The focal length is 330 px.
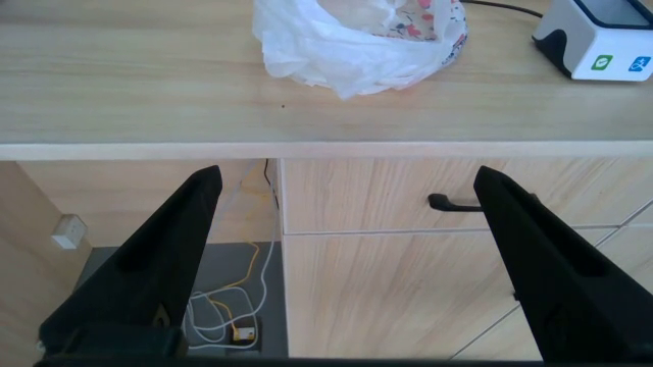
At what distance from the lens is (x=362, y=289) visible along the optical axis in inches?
20.83

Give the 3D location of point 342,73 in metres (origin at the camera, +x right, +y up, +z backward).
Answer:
(0.014, 0.094, -0.276)

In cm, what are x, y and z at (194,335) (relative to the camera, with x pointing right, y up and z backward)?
(-42.4, -47.8, -107.9)

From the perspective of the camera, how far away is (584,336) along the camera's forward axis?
0.243 feet

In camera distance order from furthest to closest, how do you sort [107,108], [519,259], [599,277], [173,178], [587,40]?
[173,178]
[587,40]
[107,108]
[519,259]
[599,277]

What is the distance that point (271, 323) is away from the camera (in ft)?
3.615

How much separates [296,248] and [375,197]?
0.126m

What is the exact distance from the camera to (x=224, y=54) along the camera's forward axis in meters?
0.385

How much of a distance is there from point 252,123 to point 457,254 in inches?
12.92

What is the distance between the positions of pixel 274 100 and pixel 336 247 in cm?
19.3

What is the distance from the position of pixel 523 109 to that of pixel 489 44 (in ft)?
0.475

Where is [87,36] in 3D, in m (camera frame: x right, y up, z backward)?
(-0.285, 0.182, -0.398)

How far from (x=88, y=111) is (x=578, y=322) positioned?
0.370m

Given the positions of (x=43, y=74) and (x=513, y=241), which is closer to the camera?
(x=513, y=241)

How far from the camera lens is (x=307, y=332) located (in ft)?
2.232

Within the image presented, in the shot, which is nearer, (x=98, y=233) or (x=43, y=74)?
(x=43, y=74)

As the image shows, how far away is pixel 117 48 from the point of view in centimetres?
38.3

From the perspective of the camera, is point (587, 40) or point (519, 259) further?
point (587, 40)

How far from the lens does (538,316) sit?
0.300 feet

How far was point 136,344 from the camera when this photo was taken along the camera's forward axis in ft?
0.202

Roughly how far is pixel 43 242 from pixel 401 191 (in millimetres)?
1132

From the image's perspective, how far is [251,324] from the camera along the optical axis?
109.7 cm

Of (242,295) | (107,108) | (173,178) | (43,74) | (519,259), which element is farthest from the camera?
(242,295)
